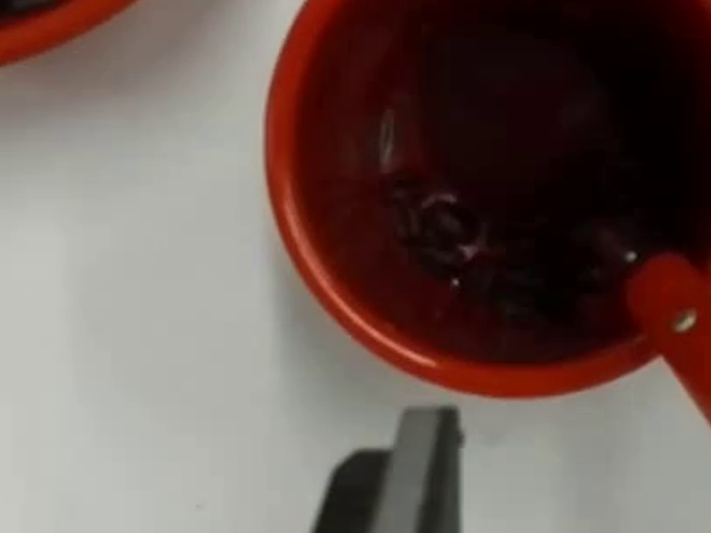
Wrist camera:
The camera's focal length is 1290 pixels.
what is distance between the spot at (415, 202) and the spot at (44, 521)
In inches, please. 4.9
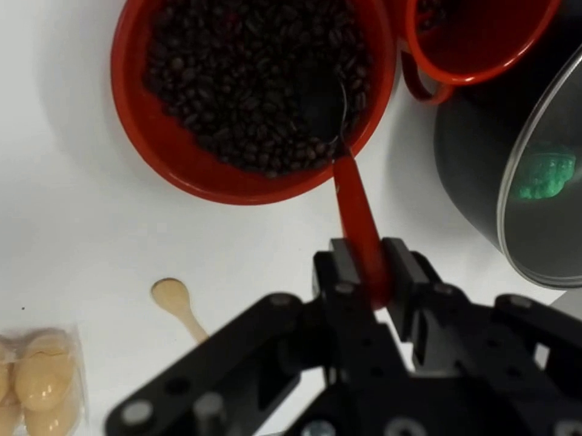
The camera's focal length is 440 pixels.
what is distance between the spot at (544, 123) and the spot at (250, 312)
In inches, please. 9.0
